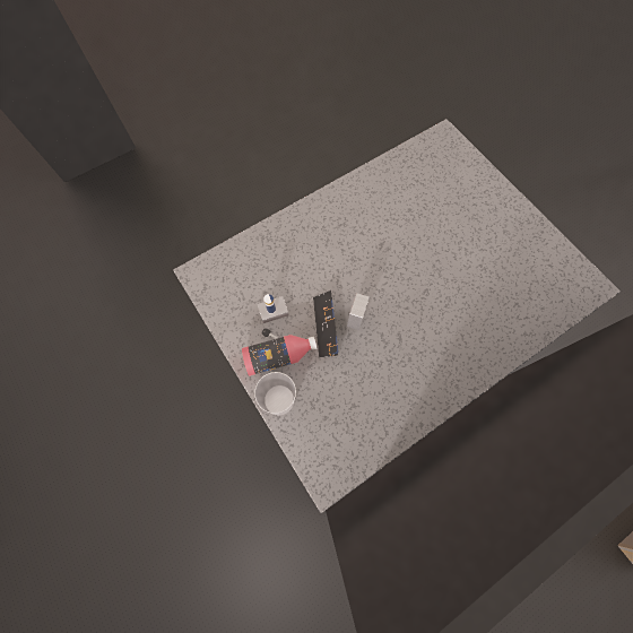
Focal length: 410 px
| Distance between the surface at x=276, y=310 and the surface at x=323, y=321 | 0.12 m |
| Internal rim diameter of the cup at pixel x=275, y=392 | 0.08 m |
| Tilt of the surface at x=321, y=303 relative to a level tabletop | 39° |
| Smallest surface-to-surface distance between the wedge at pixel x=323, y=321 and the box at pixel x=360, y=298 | 0.03 m |
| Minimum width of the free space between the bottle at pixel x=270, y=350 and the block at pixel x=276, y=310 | 0.06 m |
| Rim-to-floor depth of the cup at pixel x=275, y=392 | 0.10 m |
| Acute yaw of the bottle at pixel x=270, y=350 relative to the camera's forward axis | 73° |
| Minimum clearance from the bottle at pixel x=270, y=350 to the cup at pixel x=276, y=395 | 0.03 m |
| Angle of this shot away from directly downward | 20° |
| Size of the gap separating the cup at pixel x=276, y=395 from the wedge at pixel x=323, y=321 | 0.10 m |
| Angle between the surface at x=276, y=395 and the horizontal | 1° |
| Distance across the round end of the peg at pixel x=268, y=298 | 0.02 m |
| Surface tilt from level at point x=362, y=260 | 0° |
